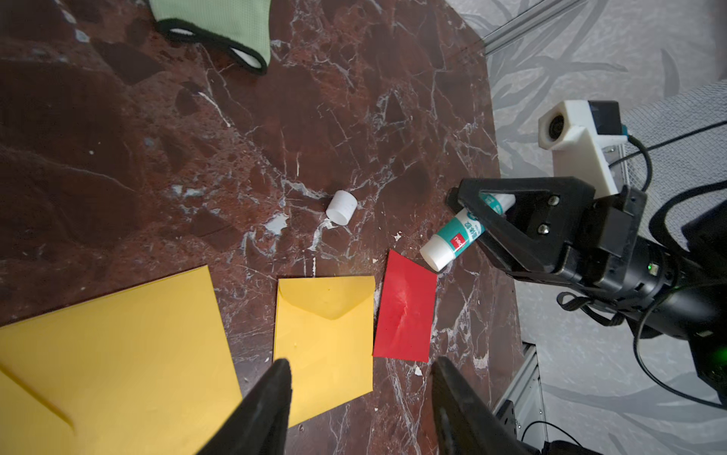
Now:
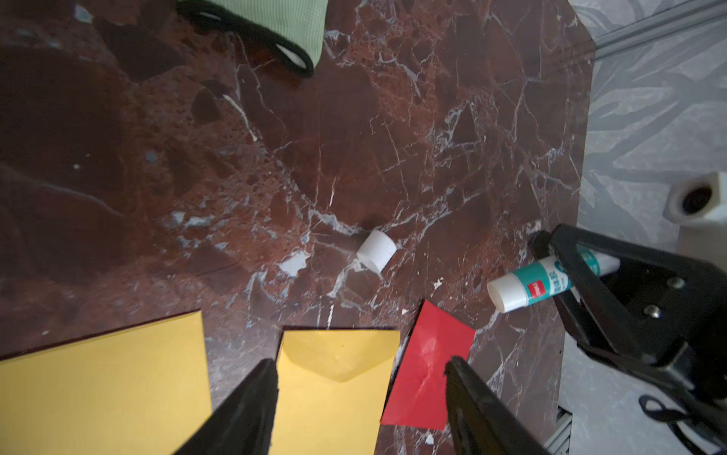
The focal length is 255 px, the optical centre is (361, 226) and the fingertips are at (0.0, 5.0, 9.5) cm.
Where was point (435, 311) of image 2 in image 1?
[400, 259]
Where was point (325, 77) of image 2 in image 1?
[276, 76]
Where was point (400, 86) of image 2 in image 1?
[336, 80]
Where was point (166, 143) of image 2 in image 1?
[159, 131]
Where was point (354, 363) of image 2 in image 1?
[341, 304]
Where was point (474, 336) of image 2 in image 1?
[437, 279]
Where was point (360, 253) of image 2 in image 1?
[329, 211]
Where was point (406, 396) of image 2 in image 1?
[390, 332]
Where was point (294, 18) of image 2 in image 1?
[246, 31]
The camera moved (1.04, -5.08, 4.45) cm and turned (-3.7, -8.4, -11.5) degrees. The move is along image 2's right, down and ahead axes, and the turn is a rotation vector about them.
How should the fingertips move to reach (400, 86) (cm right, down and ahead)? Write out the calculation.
Match in image 1: (336, 80)
Lens distortion: small, but non-square pixels can throw off triangulation
Depth ≈ 21.8 cm
Right of the camera ≈ 3.3 cm
Down from the camera ≈ -11.2 cm
From the fingertips = (right, down, depth) − fingertips = (3.3, -11.2, 21.8) − (0.0, 5.0, 9.5) = (3.3, -16.2, 12.3) cm
Would the fingertips close on that exact spot? no
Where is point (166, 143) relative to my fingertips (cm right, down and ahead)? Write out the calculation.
Match in image 1: (159, 131)
Lens distortion: small
With the camera's turn undone = (159, 131) rotated by (3.7, 8.4, 11.5) degrees = (231, 89)
Parallax in x = 231 − 166 = 65 px
Pixels from centre = 231 − 361 = -130 px
Depth = (focal length × move right − pixels from centre × move ahead) / parallax = (255 × 1.04 − (-130) × 4.45) / 65 = (265.2 − (-578.5)) / 65 = 843.7 / 65 = 13.0 cm
Right of the camera ≈ -10.0 cm
Down from the camera ≈ -4.0 cm
From the fingertips = (right, down, depth) − fingertips = (-10.0, -4.0, 13.0) − (0.0, 5.0, 9.5) = (-10.0, -9.0, 3.5) cm
Would the fingertips close on that exact spot? no
